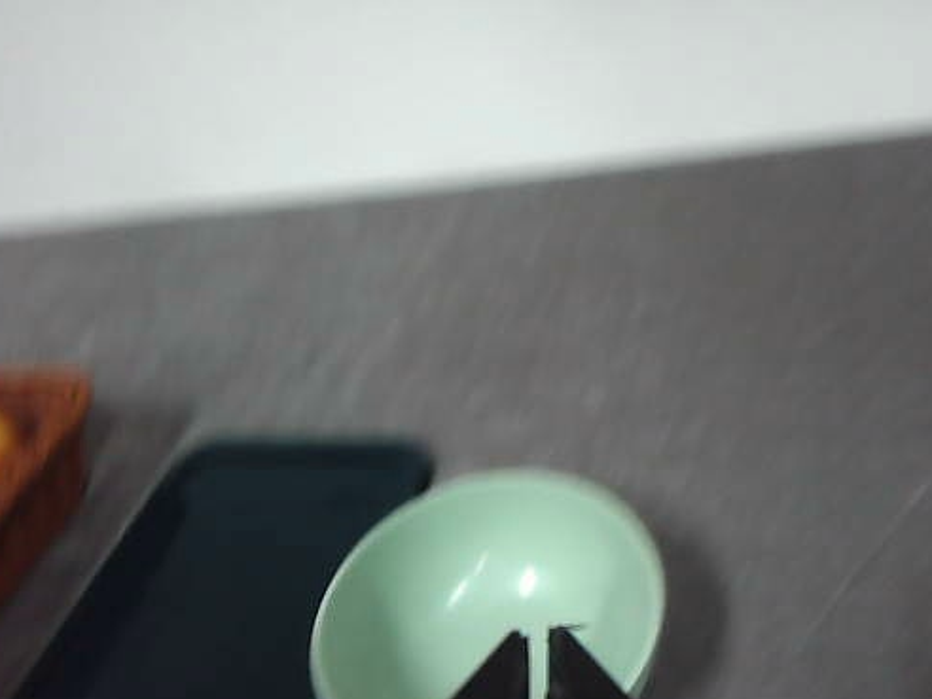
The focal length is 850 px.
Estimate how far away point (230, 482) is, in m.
0.490
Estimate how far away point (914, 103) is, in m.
0.604
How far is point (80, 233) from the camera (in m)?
0.806
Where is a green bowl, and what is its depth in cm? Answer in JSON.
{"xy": [504, 550], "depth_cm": 39.0}
